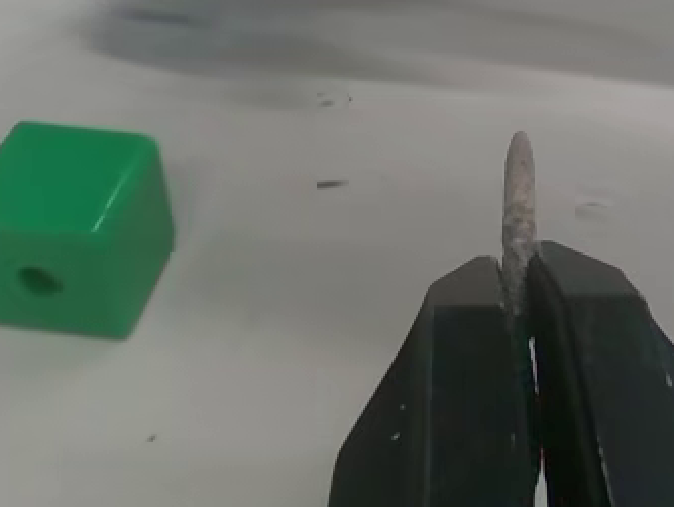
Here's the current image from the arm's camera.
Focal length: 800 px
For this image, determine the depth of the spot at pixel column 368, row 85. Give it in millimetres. 222
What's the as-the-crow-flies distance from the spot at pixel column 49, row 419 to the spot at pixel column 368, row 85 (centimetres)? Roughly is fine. 12
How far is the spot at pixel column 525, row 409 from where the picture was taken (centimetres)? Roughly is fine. 7
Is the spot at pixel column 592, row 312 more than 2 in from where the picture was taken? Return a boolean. True
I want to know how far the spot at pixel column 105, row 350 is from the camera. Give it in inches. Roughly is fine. 6
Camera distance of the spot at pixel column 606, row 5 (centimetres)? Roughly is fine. 26
